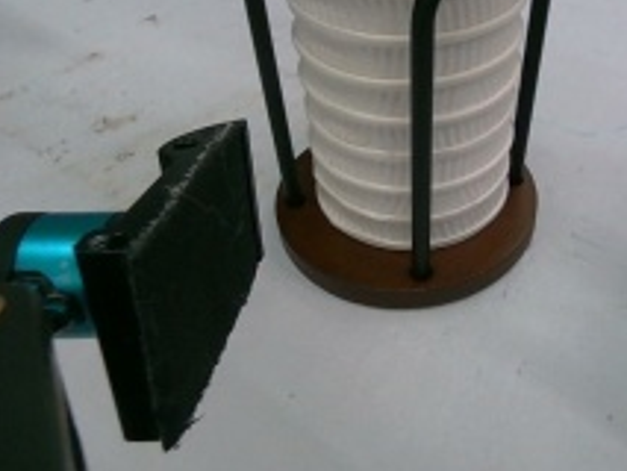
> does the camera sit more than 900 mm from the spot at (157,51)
no
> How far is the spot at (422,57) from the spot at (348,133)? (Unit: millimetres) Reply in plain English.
A string stretched from the spot at (422,57) to the spot at (348,133) would measure 52 mm.
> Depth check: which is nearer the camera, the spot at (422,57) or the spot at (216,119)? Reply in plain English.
Out of the spot at (422,57) and the spot at (216,119), closest to the camera is the spot at (422,57).
